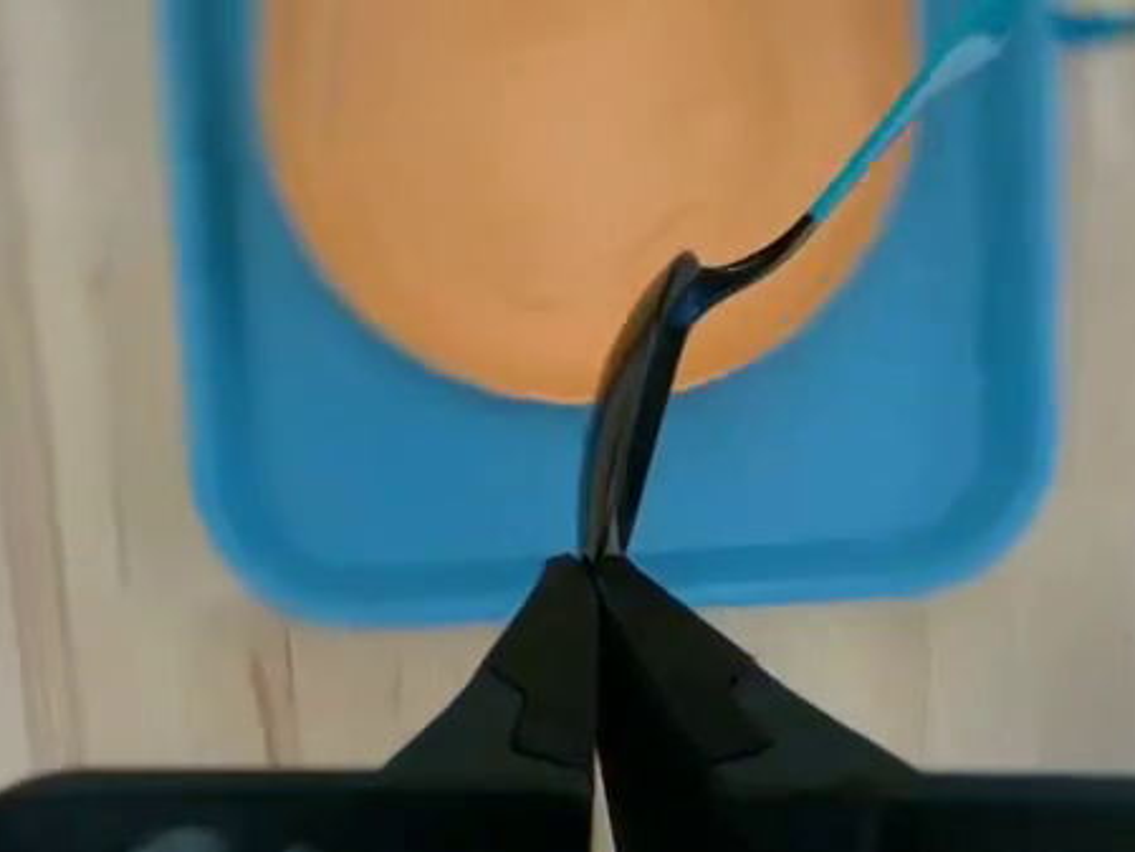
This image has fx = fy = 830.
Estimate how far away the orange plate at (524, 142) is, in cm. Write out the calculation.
True span ≈ 20.7 cm
Edges: (284, 200), (810, 200)
Apparent span = 810 - 284 = 526 px
Distance from the camera = focal length * true span / apparent span = 830 * 20.7 / 526 = 32.7 cm
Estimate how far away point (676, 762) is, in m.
0.065
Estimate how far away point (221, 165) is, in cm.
33.4
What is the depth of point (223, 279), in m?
0.334
